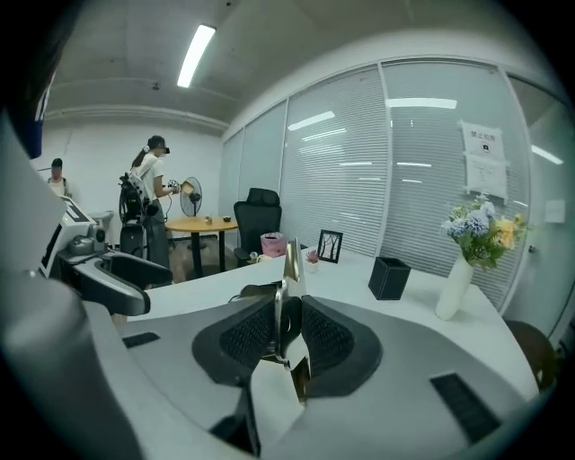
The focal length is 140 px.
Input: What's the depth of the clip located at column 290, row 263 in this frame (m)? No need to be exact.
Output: 0.13m
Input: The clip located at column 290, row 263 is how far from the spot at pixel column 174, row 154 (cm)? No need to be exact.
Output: 364cm
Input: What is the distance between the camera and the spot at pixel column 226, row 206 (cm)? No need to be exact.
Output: 263cm
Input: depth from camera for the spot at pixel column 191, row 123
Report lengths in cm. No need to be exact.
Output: 227cm
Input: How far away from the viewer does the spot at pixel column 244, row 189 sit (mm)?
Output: 2086mm
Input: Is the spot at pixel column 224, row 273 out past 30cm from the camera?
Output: Yep
